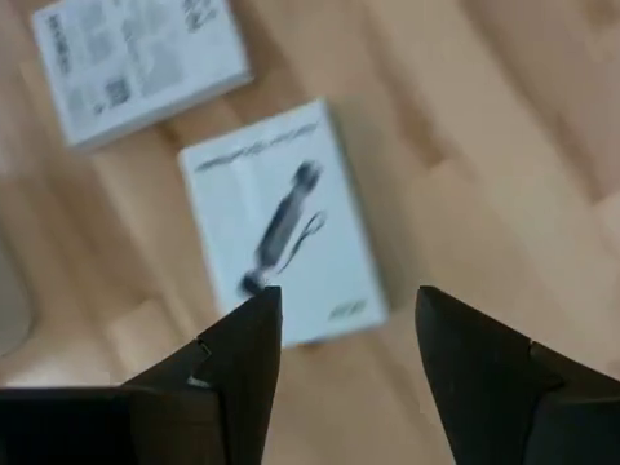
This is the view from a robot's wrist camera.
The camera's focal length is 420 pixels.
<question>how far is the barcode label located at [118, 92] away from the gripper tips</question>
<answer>About 0.204 metres.</answer>
